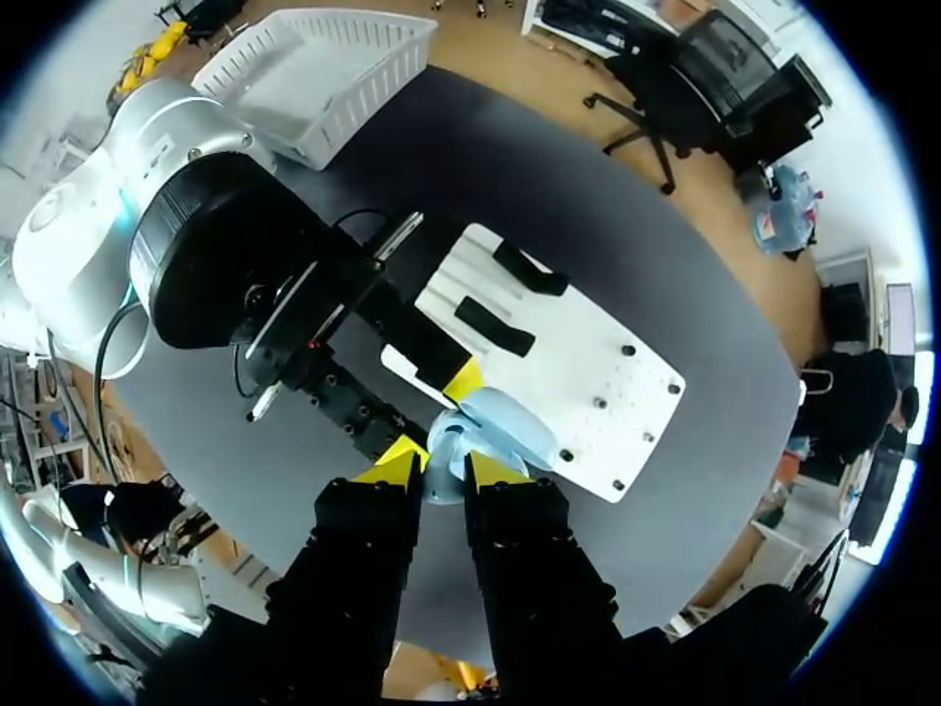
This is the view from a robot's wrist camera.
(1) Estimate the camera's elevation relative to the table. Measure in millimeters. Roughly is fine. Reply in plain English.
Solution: The camera is 285 mm above the table.
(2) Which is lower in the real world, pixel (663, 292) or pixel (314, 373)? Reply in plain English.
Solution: Of pixel (663, 292) and pixel (314, 373), pixel (663, 292) is lower.
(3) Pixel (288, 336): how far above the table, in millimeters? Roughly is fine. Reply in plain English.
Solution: Relative to the table, the height of pixel (288, 336) is 163 mm.
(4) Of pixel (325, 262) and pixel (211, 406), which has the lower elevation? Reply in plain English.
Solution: The one that's lower is pixel (211, 406).
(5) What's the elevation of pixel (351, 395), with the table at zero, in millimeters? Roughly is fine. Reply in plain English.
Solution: Measured up from the table, pixel (351, 395) is at 150 mm.
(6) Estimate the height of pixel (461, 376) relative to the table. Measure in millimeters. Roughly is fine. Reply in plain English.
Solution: Pixel (461, 376) is 155 mm above the table.
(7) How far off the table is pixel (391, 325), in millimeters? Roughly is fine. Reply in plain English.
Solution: Measured up from the table, pixel (391, 325) is at 153 mm.
